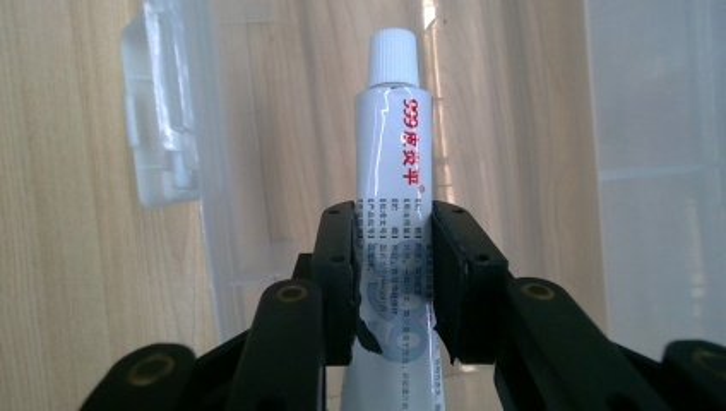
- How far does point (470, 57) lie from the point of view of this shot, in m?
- It's 0.220 m away.
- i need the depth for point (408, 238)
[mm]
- It's about 91 mm away.
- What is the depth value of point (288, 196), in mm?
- It's about 207 mm away.
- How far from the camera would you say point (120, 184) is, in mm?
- Roughly 194 mm from the viewpoint.
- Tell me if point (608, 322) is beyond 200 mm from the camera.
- Yes
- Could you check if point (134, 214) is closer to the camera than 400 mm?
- Yes
